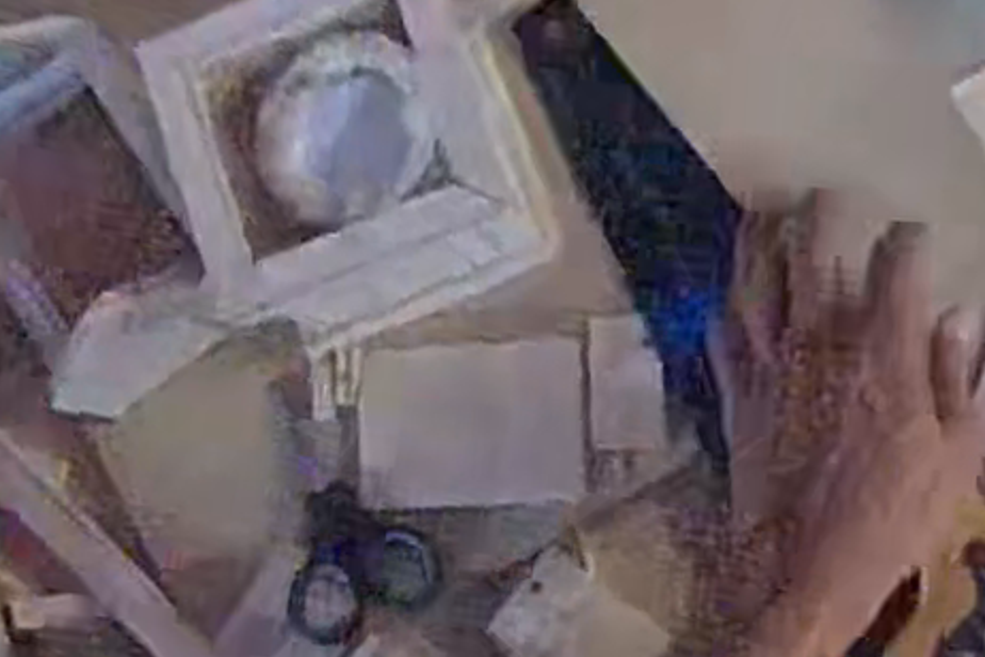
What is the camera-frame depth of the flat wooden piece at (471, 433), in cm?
57.5
